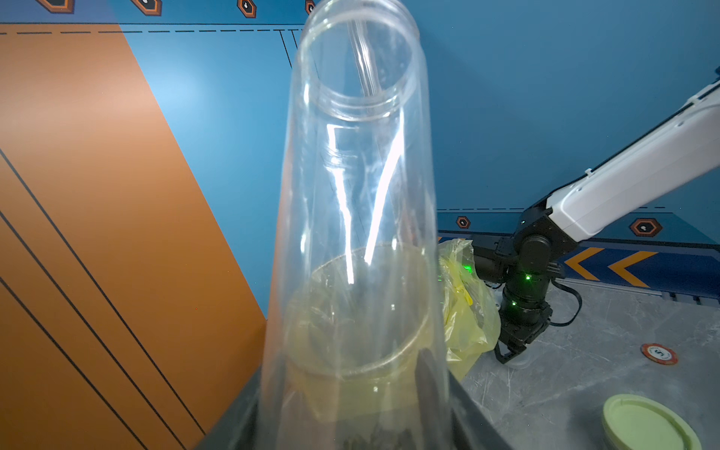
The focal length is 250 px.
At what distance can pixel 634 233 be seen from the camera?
1.878 ft

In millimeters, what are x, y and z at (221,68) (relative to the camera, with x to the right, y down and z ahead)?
(-275, -302, 530)

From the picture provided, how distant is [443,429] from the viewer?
70 millimetres

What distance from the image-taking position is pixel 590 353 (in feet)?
1.543

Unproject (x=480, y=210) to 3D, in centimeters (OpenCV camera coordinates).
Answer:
(39.9, -3.0, 78.4)

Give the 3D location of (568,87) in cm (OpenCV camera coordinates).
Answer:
(46.0, -26.7, 53.5)

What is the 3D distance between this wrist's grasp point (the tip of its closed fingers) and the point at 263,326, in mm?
585

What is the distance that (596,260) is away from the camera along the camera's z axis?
640 mm

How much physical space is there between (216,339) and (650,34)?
0.979 m

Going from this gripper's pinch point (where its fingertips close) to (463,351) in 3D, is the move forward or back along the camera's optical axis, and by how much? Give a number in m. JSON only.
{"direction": "forward", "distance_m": 0.147}

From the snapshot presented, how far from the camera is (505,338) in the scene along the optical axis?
1.427 feet

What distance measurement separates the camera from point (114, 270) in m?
0.420

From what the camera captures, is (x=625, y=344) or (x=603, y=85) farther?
(x=603, y=85)

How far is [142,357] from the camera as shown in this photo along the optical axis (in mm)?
447

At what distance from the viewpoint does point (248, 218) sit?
0.577 metres

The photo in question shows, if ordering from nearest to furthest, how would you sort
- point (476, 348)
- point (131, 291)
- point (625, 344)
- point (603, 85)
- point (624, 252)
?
point (476, 348) → point (131, 291) → point (625, 344) → point (603, 85) → point (624, 252)

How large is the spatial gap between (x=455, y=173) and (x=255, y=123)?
0.583 metres

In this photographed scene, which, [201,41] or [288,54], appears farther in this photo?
[288,54]

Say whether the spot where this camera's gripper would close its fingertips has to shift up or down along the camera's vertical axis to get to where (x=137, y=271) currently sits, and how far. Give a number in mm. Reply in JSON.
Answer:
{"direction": "down", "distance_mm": 33}

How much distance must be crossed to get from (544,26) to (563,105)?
0.158 meters

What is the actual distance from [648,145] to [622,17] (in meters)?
0.377

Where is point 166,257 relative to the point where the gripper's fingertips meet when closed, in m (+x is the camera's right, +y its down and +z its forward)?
(-0.347, 0.012, 0.374)

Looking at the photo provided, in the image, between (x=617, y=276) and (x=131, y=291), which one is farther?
(x=617, y=276)

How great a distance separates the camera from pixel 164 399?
18.52 inches

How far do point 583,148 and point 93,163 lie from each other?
94.6 cm

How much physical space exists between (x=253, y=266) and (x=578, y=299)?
0.752 m

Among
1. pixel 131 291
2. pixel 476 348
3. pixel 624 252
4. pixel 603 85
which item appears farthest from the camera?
pixel 624 252
